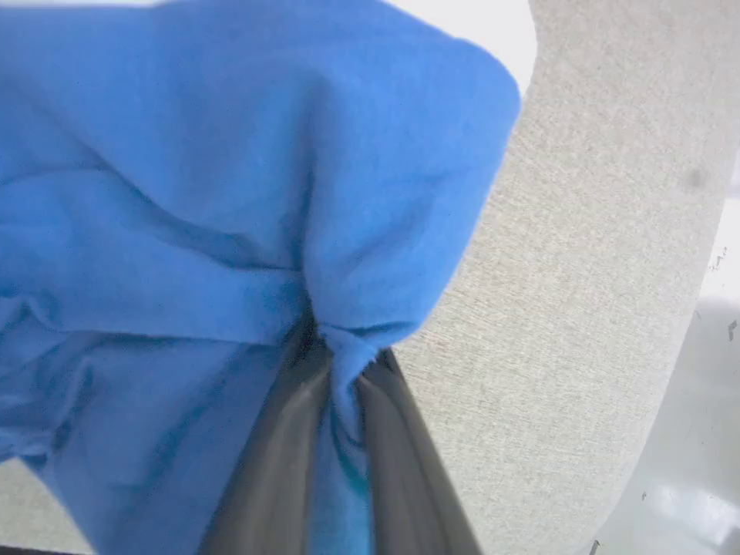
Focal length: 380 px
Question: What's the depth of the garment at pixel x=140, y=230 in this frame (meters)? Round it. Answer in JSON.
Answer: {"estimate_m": 0.09}

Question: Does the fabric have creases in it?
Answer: Yes, it's creased.

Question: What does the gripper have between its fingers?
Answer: It appears to be pinching a fold of blue cloth.

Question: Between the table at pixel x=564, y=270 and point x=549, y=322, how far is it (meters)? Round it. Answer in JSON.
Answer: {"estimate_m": 0.03}

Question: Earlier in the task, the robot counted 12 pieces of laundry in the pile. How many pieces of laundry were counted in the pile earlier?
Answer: The robot counted 12 pieces of laundry.

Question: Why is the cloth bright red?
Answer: It's actually blue, not red.

